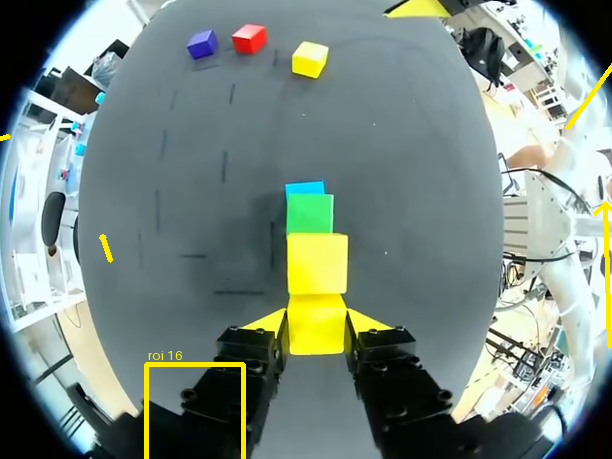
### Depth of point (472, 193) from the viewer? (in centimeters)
Somewhere near 19.7 centimeters.

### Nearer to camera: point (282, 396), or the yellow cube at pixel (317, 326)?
The yellow cube at pixel (317, 326) sits closer.

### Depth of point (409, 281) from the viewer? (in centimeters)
It's 19.5 centimeters away.

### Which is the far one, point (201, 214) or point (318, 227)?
My answer is point (201, 214).

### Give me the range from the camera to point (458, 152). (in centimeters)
I'd estimate 19.5 centimeters.

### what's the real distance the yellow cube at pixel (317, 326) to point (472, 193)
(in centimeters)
I get 25.1 centimeters.

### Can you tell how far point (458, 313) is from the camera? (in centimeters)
Somewhere near 20.0 centimeters.

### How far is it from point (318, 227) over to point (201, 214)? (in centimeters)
My estimate is 12.4 centimeters.

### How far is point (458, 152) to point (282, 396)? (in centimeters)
Around 38.2 centimeters, point to point.

